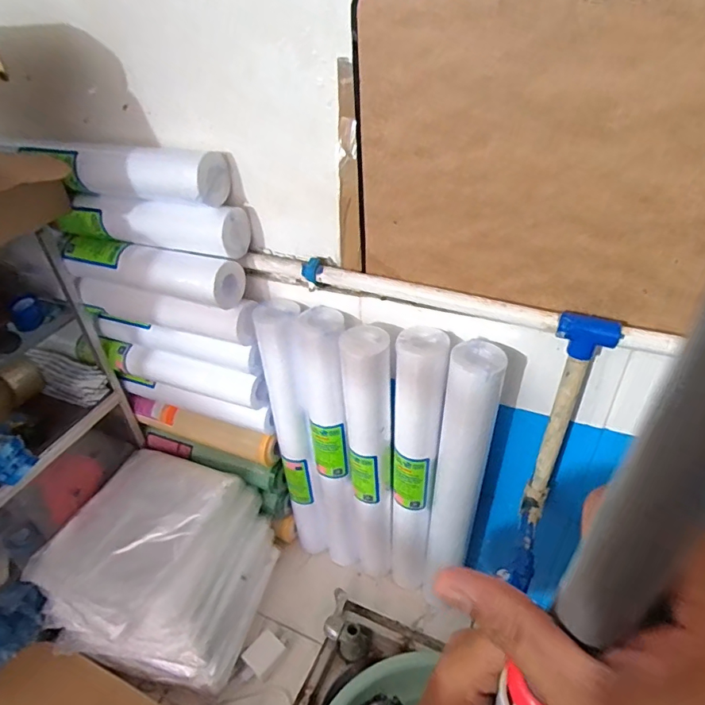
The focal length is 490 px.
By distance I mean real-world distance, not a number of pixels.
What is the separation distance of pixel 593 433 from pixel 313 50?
51.1 centimetres

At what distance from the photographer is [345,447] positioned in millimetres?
697

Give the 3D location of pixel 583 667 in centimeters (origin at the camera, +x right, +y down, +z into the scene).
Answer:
(7.9, 10.8, 16.8)

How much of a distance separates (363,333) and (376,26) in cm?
30.2

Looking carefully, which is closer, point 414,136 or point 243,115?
point 414,136

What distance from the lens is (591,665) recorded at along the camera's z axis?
16.7cm

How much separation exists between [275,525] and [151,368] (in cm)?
35.2

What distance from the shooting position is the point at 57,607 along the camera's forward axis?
27.71 inches

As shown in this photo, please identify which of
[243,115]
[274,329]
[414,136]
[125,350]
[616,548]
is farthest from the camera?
[125,350]

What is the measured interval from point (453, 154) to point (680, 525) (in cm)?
40.7

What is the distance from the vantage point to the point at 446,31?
40.4 cm

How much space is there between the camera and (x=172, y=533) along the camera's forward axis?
731 millimetres

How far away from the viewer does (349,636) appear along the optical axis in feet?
2.481

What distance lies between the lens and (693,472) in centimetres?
11.5

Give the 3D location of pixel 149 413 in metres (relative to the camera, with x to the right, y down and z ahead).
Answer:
(-0.360, 0.108, 0.870)

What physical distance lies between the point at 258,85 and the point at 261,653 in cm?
78.3

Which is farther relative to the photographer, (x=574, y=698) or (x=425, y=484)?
(x=425, y=484)

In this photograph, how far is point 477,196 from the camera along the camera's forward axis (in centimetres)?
47.9

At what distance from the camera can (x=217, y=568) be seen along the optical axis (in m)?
0.729

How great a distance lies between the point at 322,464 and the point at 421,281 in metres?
0.322

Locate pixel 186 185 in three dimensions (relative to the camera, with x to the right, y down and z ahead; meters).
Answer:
(-0.189, -0.190, 0.558)

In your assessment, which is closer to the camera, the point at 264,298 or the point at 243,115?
the point at 243,115

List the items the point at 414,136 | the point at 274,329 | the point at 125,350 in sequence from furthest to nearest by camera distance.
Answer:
1. the point at 125,350
2. the point at 274,329
3. the point at 414,136
